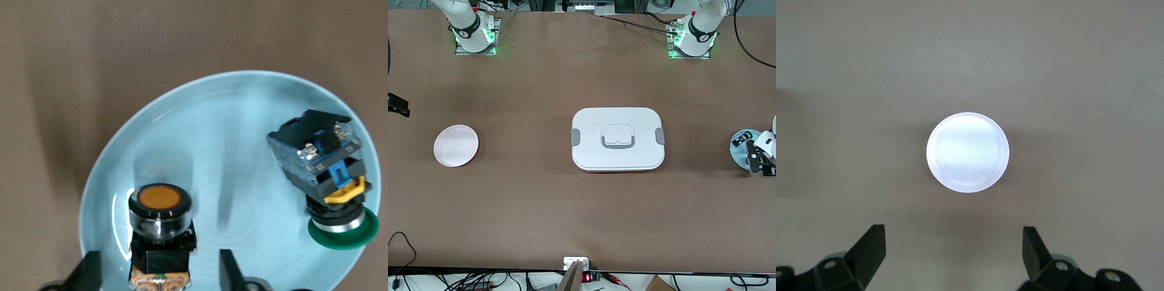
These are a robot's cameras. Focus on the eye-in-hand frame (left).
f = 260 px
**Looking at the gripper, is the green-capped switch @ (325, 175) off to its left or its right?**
right

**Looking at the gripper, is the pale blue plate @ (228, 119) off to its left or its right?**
right

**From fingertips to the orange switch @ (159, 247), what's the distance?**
approx. 3.4 cm

